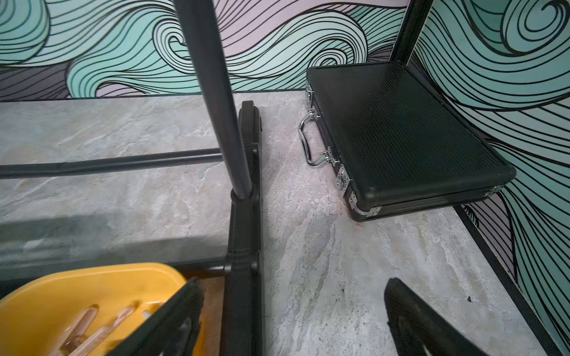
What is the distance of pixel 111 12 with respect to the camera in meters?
0.380

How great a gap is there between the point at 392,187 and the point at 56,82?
72.1 centimetres

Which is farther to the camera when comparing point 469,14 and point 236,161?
point 469,14

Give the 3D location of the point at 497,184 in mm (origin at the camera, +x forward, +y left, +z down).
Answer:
(272, -282, 11)

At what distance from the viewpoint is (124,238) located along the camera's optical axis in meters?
0.262

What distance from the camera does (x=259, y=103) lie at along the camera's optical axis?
44.4 cm

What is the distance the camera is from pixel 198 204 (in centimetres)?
29.6

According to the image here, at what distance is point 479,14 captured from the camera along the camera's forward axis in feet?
0.960

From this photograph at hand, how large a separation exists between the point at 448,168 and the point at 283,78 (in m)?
0.387

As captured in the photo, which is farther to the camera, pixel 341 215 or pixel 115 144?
pixel 115 144

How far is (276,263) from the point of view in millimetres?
248

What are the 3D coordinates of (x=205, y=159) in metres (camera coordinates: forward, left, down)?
(0.321, 0.135, -0.025)

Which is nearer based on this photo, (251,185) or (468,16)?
(251,185)

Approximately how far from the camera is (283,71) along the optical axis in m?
0.483

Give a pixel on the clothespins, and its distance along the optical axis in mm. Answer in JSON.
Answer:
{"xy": [83, 323], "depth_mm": 191}

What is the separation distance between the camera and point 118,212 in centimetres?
28.3

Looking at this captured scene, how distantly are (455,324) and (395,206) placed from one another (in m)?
0.133

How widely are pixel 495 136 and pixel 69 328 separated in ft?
1.761
